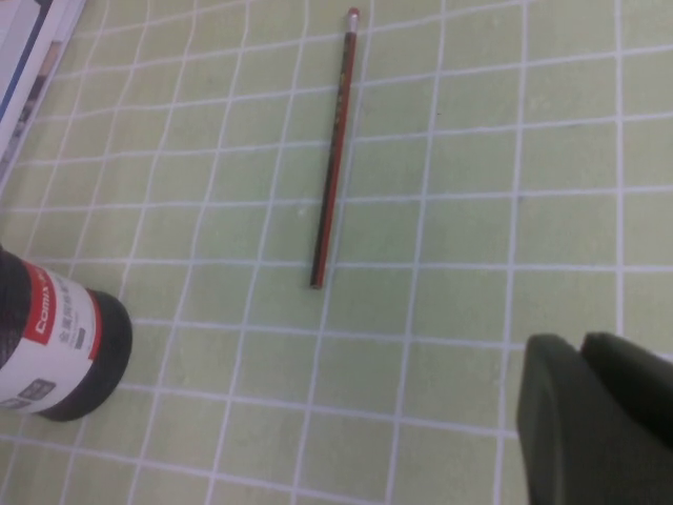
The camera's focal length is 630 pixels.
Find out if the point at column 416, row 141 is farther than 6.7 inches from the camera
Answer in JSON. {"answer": true}
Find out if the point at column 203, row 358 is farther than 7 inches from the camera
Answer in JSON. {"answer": true}
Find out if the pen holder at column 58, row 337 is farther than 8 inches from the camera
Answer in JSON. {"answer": true}
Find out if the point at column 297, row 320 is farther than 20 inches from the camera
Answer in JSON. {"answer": false}
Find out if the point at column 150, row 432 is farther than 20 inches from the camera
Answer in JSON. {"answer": false}
